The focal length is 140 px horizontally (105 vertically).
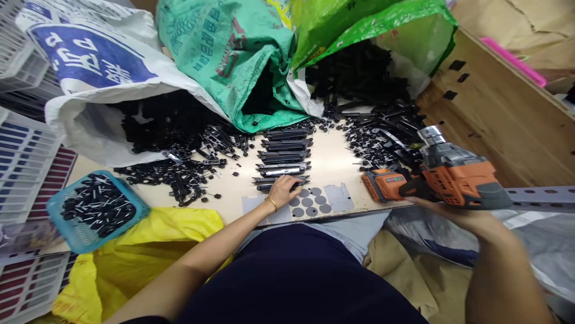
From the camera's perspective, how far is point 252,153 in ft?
1.556

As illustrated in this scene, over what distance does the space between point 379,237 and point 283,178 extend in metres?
0.841

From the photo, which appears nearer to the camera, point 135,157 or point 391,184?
point 391,184

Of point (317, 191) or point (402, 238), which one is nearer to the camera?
point (317, 191)

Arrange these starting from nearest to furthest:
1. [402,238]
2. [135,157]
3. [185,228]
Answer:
[185,228], [135,157], [402,238]

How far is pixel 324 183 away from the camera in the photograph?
1.399ft

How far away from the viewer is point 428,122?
44.2 centimetres

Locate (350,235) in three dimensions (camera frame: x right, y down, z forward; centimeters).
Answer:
(18.5, 26.9, 40.7)

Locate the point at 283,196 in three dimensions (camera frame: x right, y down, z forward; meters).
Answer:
(-0.006, 0.105, 0.347)

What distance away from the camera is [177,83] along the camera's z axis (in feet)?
1.122

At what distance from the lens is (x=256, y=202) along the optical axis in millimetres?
419

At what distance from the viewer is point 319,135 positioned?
48.0 cm

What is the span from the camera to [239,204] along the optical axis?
41.8cm

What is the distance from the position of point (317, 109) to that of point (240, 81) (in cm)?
25.9

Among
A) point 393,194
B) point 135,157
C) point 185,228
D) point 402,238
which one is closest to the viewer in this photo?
point 393,194

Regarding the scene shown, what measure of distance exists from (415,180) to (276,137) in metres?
0.370

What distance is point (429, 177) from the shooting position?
229 millimetres

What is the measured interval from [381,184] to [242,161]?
407 mm

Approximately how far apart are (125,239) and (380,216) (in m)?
0.752

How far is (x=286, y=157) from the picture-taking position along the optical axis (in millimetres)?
441

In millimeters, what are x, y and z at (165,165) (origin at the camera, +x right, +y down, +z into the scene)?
(-403, 5, 470)

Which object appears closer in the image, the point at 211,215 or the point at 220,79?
the point at 211,215

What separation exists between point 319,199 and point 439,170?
0.881 ft
